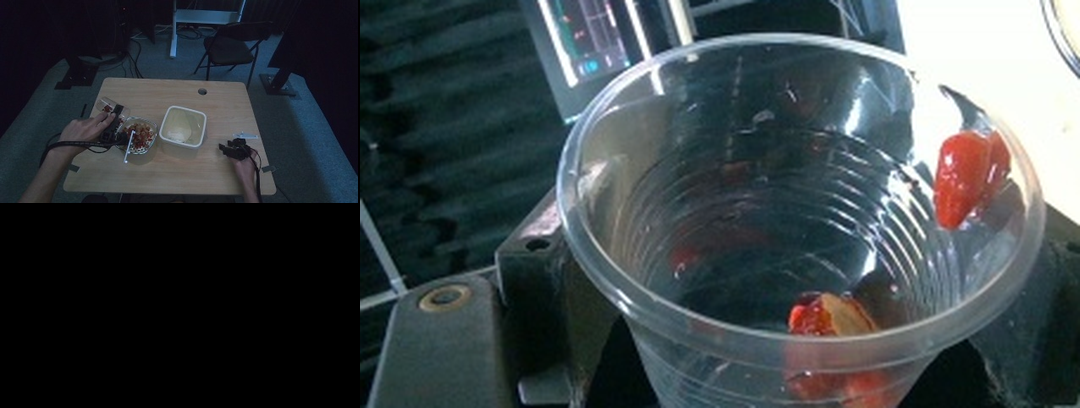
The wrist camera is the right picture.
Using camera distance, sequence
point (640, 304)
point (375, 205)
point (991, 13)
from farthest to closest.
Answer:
point (375, 205)
point (991, 13)
point (640, 304)

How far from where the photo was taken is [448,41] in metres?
2.051

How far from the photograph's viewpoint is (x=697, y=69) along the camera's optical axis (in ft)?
0.381

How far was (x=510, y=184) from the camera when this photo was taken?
2254 mm

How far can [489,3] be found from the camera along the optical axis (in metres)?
2.011

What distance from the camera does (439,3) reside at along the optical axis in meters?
2.003

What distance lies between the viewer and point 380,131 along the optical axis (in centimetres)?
214.7

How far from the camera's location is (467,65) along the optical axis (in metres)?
2.084

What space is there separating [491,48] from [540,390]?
2275 millimetres

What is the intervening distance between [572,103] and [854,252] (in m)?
1.875

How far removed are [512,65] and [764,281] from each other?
86.49 inches

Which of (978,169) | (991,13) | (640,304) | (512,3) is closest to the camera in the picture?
(640,304)

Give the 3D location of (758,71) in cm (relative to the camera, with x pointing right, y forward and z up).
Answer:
(1.0, 12.4, 3.2)

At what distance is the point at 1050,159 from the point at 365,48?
242.8 centimetres

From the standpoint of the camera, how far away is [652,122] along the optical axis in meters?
0.111

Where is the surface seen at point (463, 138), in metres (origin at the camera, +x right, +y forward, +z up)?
(-1.082, 2.179, 0.277)

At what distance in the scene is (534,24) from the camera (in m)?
1.809

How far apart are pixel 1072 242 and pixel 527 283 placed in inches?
3.20

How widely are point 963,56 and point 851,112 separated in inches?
13.77

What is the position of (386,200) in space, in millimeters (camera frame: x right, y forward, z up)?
(-1432, 2245, 18)

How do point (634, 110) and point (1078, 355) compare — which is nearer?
point (1078, 355)

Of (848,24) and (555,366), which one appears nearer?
(555,366)
